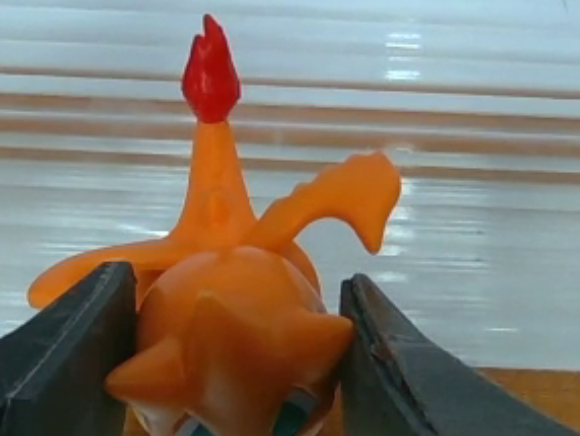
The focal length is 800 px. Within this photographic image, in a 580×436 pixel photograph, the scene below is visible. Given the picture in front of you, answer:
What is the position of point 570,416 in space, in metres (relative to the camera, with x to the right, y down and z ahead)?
(0.062, 0.044, 0.180)

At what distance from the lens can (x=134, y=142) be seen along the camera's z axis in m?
0.35

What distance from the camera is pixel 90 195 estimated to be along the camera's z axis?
0.35m

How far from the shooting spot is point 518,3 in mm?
373

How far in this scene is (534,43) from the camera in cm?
37.1

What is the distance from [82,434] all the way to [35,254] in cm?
24.5

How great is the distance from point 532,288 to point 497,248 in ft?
0.07

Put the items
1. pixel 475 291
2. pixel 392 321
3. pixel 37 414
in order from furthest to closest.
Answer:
1. pixel 475 291
2. pixel 392 321
3. pixel 37 414

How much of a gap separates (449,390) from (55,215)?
0.28 m

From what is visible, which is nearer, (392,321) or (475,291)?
(392,321)

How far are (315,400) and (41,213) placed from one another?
0.24 m

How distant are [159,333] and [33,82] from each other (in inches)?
9.61

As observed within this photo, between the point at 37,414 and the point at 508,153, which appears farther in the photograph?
the point at 508,153

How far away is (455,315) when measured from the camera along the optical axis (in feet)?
1.12

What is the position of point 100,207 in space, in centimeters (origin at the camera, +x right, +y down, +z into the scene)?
(-8.3, -0.5, 34.5)

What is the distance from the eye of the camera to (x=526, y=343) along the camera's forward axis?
0.34 meters

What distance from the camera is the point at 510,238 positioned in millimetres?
350

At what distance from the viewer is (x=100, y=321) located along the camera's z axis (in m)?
0.12

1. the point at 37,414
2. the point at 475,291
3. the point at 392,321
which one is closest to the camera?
the point at 37,414

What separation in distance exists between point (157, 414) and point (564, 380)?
0.10 meters

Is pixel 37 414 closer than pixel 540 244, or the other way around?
pixel 37 414

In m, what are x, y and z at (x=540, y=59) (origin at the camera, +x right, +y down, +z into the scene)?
(0.115, -0.073, 0.369)

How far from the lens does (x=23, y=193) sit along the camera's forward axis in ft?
1.13
